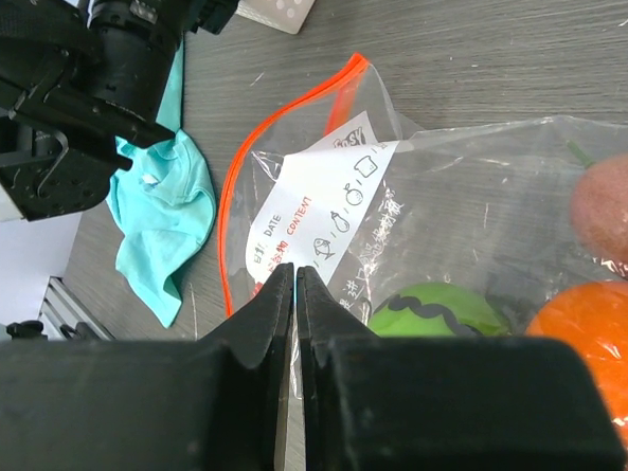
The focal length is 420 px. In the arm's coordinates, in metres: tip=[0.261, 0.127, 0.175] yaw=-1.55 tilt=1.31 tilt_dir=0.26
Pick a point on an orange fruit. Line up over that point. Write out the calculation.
Orange fruit: at (596, 316)
Where the gripper would land: (413, 301)
Gap right in the picture ≈ 0.076 m
Gap up in the picture ≈ -0.015 m
Picture right, in the arm's axes = (cos(yaw), sin(yaw)) = (cos(-1.55), sin(-1.55)) = (0.021, -1.000)
Picture up, in the arm's axes = (-sin(yaw), cos(yaw)) = (1.000, 0.021)
Move = gap right × picture right + gap up × picture up = 0.076 × (0.021, -1.000) + (-0.015) × (1.000, 0.021) = (-0.013, -0.076) m
Target = tip + move = (0.261, 0.127) + (-0.013, -0.076) = (0.248, 0.051) m
Distance to move = √((-0.013)² + (-0.076)²) = 0.077 m
Lined up already (within 0.02 m)? 0.077 ≥ 0.02, so no
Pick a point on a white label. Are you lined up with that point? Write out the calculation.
White label: at (307, 222)
Where the gripper would land: (413, 301)
Gap right in the picture ≈ -0.038 m
Gap up in the picture ≈ 0.041 m
Picture right, in the arm's axes = (cos(yaw), sin(yaw)) = (cos(-1.55), sin(-1.55)) = (0.021, -1.000)
Picture up, in the arm's axes = (-sin(yaw), cos(yaw)) = (1.000, 0.021)
Move = gap right × picture right + gap up × picture up = -0.038 × (0.021, -1.000) + 0.041 × (1.000, 0.021) = (0.040, 0.039) m
Target = tip + move = (0.261, 0.127) + (0.040, 0.039) = (0.301, 0.166) m
Distance to move = √(0.040² + 0.039²) = 0.056 m
Lined up (within 0.02 m)? 0.056 ≥ 0.02, so no
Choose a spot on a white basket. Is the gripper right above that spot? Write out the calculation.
White basket: at (279, 0)
Where the gripper would land: (413, 301)
Gap right in the picture ≈ -0.121 m
Gap up in the picture ≈ 0.308 m
Picture right, in the arm's axes = (cos(yaw), sin(yaw)) = (cos(-1.55), sin(-1.55)) = (0.021, -1.000)
Picture up, in the arm's axes = (-sin(yaw), cos(yaw)) = (1.000, 0.021)
Move = gap right × picture right + gap up × picture up = -0.121 × (0.021, -1.000) + 0.308 × (1.000, 0.021) = (0.305, 0.127) m
Target = tip + move = (0.261, 0.127) + (0.305, 0.127) = (0.566, 0.254) m
Distance to move = √(0.305² + 0.127²) = 0.330 m
Lined up (within 0.02 m)? 0.330 ≥ 0.02, so no
